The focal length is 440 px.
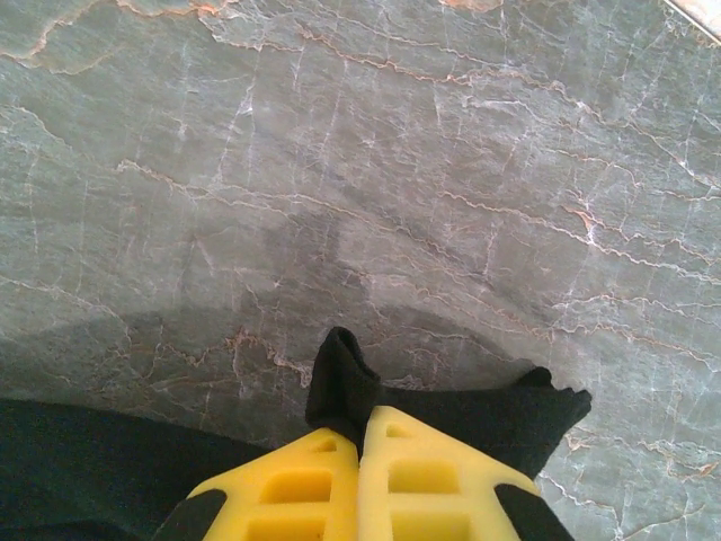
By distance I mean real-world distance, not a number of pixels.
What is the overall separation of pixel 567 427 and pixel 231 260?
16.2 centimetres

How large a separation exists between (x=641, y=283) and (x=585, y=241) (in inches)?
1.32

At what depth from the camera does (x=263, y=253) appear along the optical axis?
177 mm

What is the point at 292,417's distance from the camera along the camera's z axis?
0.183 meters

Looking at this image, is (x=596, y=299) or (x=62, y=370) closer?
(x=62, y=370)

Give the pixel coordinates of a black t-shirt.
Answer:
(344,378)

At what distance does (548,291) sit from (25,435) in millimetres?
215

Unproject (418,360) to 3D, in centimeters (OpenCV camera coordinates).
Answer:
(2.7, 3.7, 18.7)

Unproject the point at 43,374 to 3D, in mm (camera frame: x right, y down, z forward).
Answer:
(-121, 40, 171)

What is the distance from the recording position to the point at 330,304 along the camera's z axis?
181mm

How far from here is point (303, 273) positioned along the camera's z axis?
179 millimetres

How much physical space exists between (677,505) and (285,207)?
0.226 meters

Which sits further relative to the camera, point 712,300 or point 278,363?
point 712,300

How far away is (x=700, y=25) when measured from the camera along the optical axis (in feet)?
0.626

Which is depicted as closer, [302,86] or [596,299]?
[302,86]

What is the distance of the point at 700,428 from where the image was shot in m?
0.205

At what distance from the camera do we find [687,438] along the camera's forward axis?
20.5 centimetres

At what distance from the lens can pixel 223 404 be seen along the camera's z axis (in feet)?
0.588
